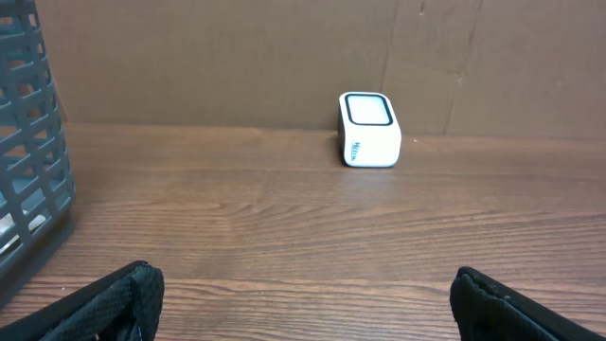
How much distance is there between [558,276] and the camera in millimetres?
315

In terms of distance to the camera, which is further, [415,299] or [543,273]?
[543,273]

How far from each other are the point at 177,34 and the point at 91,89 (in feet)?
0.704

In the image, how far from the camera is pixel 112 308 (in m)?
0.075

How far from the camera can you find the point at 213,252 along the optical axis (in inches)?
12.68

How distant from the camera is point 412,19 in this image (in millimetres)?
529

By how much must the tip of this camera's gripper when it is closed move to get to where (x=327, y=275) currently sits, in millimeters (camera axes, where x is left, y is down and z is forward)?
(-22, 69, 209)

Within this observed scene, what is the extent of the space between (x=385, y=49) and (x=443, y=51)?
10.6cm

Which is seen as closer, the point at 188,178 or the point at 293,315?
the point at 293,315

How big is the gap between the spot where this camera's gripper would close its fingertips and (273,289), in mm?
208

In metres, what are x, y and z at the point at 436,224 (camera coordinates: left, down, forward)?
(-0.160, 0.066, 0.376)

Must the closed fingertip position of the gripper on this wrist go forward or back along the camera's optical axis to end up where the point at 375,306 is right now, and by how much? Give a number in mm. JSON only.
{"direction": "forward", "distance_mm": 181}

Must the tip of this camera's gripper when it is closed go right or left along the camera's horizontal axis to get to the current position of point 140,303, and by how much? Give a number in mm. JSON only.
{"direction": "left", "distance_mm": 46}

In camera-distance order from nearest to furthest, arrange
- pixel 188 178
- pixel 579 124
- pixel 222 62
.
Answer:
1. pixel 188 178
2. pixel 222 62
3. pixel 579 124

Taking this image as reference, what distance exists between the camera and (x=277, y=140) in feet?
1.838

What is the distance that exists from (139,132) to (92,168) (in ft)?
0.437

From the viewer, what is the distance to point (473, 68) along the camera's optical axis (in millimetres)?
572

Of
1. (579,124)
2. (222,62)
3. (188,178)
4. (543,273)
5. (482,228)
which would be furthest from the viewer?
(579,124)

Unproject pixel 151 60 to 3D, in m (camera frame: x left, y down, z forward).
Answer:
(0.288, -0.207, 0.570)

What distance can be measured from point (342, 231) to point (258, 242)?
0.096 m

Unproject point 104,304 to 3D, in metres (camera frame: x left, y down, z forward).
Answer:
(0.048, 0.032, 0.072)

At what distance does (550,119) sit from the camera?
24.46 inches

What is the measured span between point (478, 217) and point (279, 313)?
0.283 m

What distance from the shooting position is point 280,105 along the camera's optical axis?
610 millimetres

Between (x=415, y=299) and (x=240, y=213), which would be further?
(x=240, y=213)

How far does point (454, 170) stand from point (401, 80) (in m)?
0.200

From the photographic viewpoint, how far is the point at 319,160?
503 millimetres
